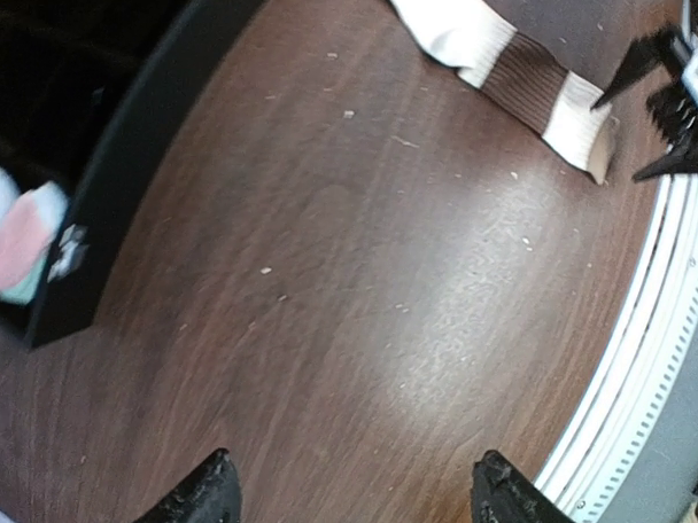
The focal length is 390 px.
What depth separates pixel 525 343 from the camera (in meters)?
0.28

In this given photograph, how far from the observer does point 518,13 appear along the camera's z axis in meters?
0.27

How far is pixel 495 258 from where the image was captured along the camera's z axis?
273mm

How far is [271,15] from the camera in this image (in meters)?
0.25

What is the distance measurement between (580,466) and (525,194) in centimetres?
26.4

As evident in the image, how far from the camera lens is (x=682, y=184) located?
11.62 inches

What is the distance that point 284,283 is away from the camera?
257 mm

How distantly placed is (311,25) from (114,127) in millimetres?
164

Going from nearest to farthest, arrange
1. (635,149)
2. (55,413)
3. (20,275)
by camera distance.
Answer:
(20,275)
(55,413)
(635,149)

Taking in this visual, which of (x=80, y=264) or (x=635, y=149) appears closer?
(x=80, y=264)

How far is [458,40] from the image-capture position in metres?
0.26

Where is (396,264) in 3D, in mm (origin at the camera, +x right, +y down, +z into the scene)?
(33, 2, 265)

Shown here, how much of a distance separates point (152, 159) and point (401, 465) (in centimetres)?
28.7

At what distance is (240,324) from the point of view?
0.26m

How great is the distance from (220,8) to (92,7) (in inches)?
4.71

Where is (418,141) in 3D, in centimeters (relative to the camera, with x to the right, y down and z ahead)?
(4.9, -8.5, 26.4)

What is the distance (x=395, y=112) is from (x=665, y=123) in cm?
17.7

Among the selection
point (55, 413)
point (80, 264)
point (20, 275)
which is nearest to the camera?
point (20, 275)

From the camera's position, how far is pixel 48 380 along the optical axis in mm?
238

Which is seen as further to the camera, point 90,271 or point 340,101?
point 340,101

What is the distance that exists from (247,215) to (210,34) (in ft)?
0.40

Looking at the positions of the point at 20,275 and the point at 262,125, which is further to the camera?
the point at 262,125

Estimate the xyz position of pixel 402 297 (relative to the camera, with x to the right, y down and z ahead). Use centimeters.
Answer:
(3.7, 2.5, 26.6)
